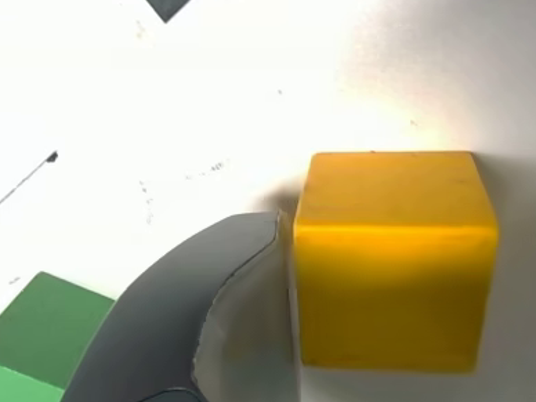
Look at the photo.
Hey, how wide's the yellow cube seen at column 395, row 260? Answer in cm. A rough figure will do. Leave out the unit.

4

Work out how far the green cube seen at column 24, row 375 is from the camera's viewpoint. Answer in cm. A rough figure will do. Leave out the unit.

15

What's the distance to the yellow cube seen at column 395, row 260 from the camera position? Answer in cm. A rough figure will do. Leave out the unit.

11

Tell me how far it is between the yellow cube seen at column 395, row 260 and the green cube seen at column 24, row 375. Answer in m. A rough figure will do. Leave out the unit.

0.11

